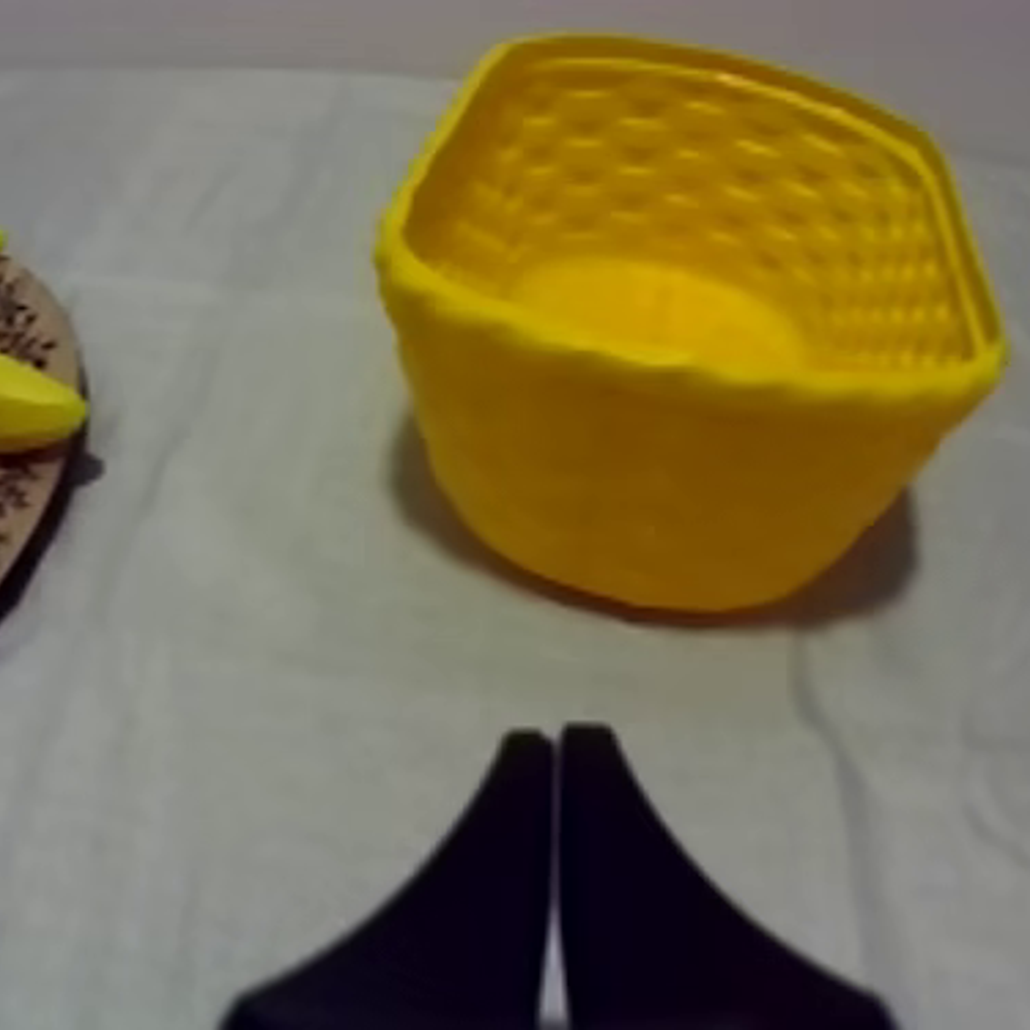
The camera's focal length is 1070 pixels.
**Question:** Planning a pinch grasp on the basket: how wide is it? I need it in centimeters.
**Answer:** 16.4

